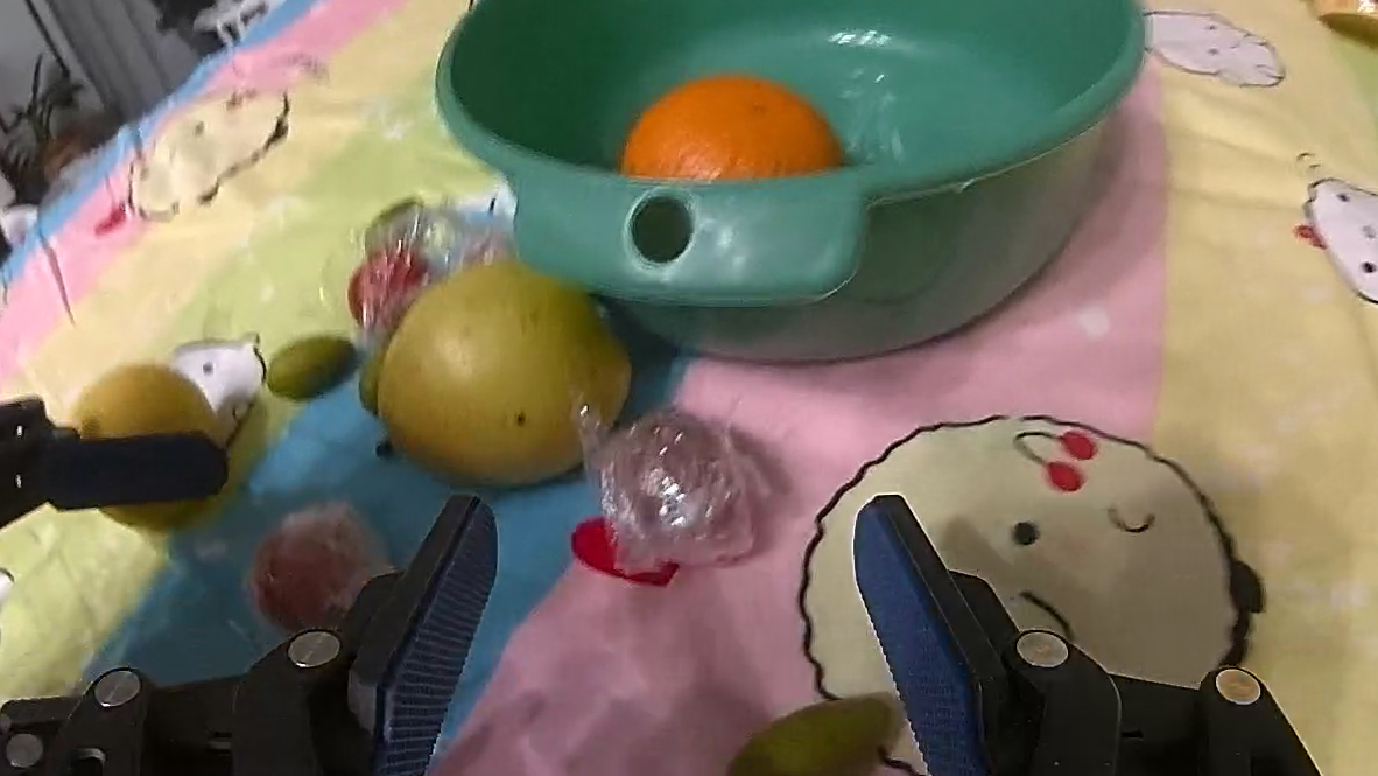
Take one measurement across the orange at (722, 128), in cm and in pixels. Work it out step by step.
Real span ≈ 5.6 cm
Opposite edges: (632, 128), (831, 128)
Span in pixels = 831 − 632 = 199 px
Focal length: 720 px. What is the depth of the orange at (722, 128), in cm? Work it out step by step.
Depth = focal length × real span / span in pixels = 720 × 5.6 / 199 = 20.3 cm
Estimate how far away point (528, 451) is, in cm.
16.0
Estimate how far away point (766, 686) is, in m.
0.133
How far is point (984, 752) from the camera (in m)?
0.063
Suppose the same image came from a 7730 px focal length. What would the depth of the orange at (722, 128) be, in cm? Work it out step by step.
Depth = focal length × real span / span in pixels = 7730 × 5.6 / 199 = 217.5 cm
